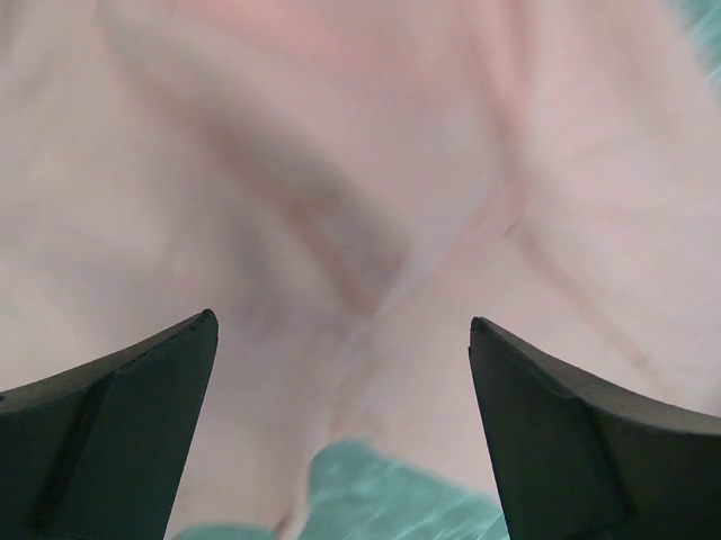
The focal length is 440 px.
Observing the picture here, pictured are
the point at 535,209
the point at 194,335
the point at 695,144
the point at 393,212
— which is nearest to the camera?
the point at 194,335

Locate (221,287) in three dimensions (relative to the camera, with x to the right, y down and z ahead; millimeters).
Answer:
(-69, 7, 223)

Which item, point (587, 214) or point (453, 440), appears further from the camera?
point (453, 440)

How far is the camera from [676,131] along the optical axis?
280 millimetres

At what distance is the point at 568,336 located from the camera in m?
0.32

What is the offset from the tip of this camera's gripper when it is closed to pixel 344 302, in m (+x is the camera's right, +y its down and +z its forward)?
(-0.002, -0.001, 0.099)

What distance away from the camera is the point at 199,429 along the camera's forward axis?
0.816 ft

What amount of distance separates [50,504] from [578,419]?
9.0 cm

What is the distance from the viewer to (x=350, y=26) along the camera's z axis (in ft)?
0.65

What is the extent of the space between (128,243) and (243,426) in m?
0.12

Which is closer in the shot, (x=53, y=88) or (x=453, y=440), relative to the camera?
(x=53, y=88)

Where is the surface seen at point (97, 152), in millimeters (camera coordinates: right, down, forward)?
(-110, -51, 185)

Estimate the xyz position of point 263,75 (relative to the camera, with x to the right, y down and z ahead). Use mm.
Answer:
(-42, -87, 194)

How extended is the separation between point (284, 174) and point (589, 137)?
183 millimetres

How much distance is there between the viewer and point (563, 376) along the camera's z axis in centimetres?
9.3

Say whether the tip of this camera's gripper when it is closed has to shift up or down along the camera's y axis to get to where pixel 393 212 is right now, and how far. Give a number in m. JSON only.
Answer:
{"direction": "up", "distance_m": 0.050}

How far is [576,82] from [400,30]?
4.31 inches

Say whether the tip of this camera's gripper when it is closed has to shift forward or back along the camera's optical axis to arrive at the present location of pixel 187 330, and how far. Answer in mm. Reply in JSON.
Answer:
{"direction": "back", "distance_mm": 23}

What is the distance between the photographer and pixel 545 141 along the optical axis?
25.2 centimetres

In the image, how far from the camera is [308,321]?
245 millimetres

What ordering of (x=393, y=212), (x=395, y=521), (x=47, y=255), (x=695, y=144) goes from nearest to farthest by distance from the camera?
(x=47, y=255) < (x=393, y=212) < (x=695, y=144) < (x=395, y=521)

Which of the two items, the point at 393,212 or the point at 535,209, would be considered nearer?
the point at 393,212

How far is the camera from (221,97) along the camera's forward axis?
0.629 ft

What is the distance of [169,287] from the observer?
0.704ft

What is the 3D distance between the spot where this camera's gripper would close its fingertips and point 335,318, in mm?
102

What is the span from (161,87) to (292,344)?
5.60 inches

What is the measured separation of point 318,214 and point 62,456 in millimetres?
166
